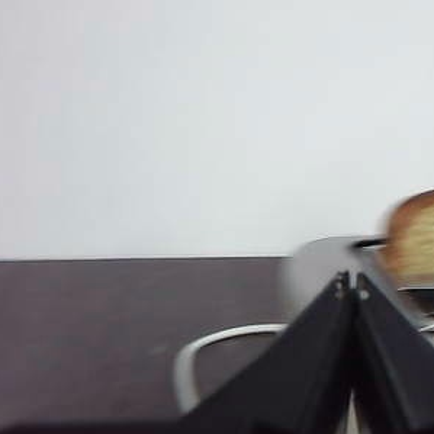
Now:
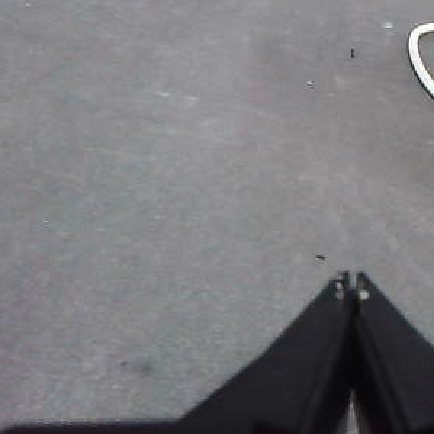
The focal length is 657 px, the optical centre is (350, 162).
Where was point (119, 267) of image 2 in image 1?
out of view
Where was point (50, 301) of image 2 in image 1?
out of view
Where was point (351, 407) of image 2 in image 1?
on the gripper
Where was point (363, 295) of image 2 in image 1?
on the gripper
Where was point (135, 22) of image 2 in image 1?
out of view
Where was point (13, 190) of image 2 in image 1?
out of view
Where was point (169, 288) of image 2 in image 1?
out of view
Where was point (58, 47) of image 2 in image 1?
out of view
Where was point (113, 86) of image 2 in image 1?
out of view
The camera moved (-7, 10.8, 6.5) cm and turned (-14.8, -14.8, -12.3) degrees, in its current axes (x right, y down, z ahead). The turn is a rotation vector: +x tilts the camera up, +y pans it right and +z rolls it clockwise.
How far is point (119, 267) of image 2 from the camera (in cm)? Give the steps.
Same point in image 1: out of view, so can't triangulate
Depth ≈ 28.5 cm
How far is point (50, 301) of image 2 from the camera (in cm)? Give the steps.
Same point in image 1: out of view, so can't triangulate
Depth ≈ 26.3 cm
